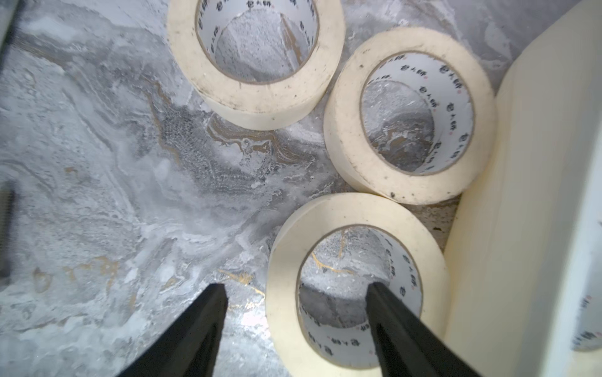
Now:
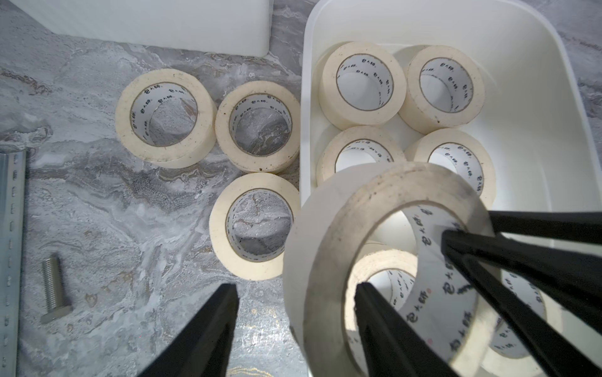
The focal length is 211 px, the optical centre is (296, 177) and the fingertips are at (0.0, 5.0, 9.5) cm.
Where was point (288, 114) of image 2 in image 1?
[464, 114]
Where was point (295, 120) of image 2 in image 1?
[483, 130]
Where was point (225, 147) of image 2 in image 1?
[343, 127]
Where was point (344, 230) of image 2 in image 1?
out of view
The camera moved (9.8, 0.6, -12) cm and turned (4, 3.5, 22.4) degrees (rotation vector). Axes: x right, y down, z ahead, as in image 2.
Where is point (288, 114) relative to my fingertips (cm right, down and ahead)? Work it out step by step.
In image 1: (464, 114)
Lens distortion: small
Without the rotation = (464, 114) rotated by (-4, -3.5, -22.4) degrees = (409, 79)
Shift in x = 409 - 288 = 121 px
Pixels from centre = 409 - 296 = 113 px
Depth = (focal length * move right - pixels from centre * move ahead) / shift = (211 * 9.8 - 113 * (-12)) / 121 = (2067.8 - (-1356)) / 121 = 3423.8 / 121 = 28.3 cm
Right of the camera ≈ -1.1 cm
Down from the camera ≈ -7.8 cm
From the fingertips = (right, down, depth) - fingertips = (-1.1, -7.8, 28.3) - (0.0, 5.0, 9.5) = (-1.1, -12.8, 18.8) cm
Between the fingers? no
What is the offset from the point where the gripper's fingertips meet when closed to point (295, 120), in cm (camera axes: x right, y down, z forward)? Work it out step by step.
In image 1: (483, 130)
Lens distortion: small
Without the rotation = (483, 130) rotated by (-4, -3.5, -22.4) degrees = (431, 86)
Shift in x = 431 - 295 = 136 px
Pixels from centre = 431 - 296 = 135 px
Depth = (focal length * move right - pixels from centre * move ahead) / shift = (211 * 9.8 - 135 * (-12)) / 136 = (2067.8 - (-1620)) / 136 = 3687.8 / 136 = 27.1 cm
Right of the camera ≈ -0.1 cm
Down from the camera ≈ -6.8 cm
From the fingertips = (right, down, depth) - fingertips = (-0.1, -6.8, 27.1) - (0.0, 5.0, 9.5) = (-0.1, -11.8, 17.6) cm
Between the fingers? no
